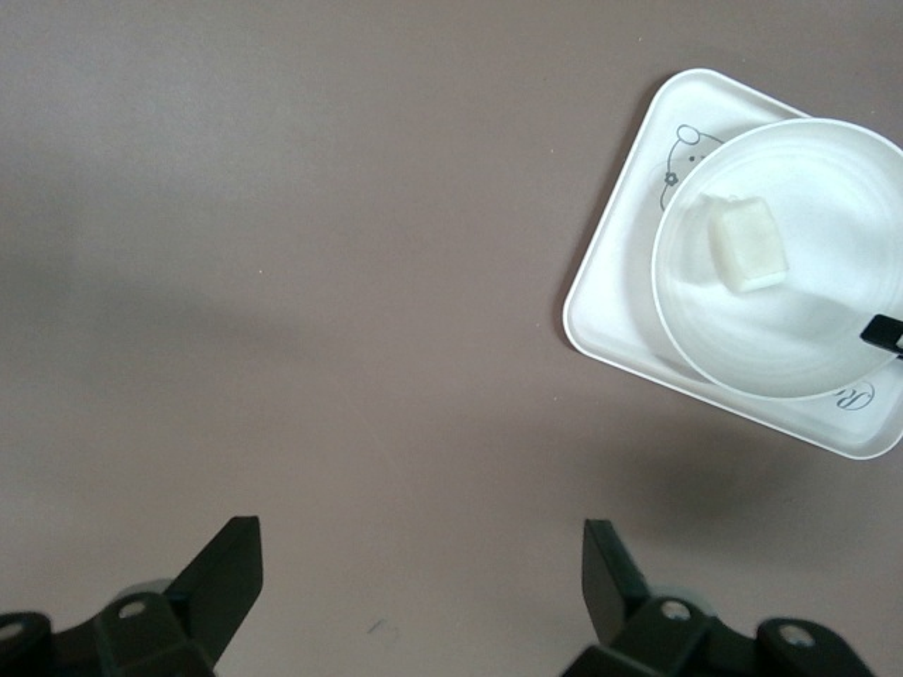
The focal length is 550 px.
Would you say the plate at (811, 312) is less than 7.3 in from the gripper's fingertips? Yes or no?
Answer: no
